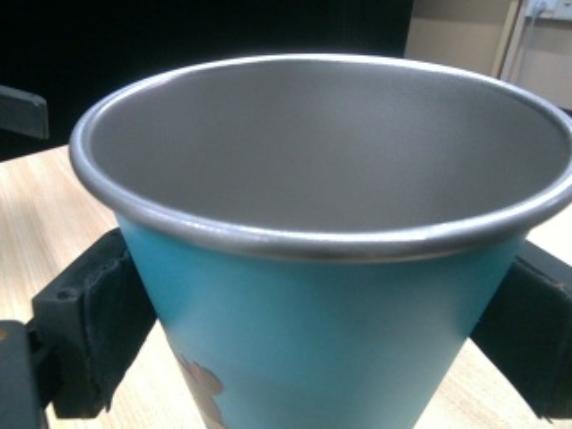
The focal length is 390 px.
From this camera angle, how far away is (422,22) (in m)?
1.600

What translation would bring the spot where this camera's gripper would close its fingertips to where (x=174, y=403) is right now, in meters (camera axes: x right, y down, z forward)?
(-0.053, 0.075, 0.055)

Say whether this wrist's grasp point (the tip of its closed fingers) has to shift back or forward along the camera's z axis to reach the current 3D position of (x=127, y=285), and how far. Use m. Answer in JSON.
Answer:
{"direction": "back", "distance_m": 0.040}

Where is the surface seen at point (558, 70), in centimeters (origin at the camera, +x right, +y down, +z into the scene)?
(89.8, -47.5, 131.6)

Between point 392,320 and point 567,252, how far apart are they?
0.260 meters

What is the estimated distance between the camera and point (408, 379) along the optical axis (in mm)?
62

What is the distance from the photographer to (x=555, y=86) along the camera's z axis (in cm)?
133.9

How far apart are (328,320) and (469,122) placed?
0.056m

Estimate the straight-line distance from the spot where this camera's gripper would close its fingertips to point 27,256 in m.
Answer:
0.222

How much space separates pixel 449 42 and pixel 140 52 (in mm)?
1219

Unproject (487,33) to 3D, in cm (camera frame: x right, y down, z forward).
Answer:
(72.4, -65.4, 142.6)

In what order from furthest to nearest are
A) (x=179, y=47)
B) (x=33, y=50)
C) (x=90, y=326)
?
(x=179, y=47)
(x=33, y=50)
(x=90, y=326)

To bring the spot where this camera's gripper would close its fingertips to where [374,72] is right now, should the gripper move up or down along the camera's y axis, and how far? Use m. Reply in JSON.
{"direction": "up", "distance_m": 0.042}

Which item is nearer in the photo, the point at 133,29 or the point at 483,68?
the point at 133,29

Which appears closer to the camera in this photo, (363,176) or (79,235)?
(363,176)

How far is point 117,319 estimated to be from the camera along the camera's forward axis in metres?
0.069

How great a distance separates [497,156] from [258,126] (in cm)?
5.2

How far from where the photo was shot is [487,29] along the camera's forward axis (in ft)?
4.669

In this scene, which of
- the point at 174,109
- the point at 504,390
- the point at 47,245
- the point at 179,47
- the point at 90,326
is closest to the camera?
the point at 90,326

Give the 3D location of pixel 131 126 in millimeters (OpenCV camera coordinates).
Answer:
(-30, -17, 73)

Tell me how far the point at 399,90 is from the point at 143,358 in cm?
16.8

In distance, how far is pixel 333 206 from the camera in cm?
10.3

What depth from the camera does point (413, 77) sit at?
8.8 cm

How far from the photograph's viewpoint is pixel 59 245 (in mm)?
257

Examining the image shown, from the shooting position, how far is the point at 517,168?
69 mm

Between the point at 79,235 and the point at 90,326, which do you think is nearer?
the point at 90,326

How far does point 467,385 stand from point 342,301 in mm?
164
